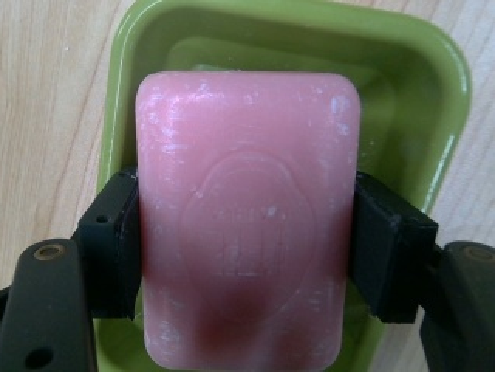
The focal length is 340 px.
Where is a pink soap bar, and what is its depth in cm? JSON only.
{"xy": [248, 135], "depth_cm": 7.6}
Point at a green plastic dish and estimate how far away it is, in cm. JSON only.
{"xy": [379, 47], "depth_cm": 8.5}
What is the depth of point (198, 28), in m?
0.101
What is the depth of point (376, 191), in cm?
8.3
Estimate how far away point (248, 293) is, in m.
0.085
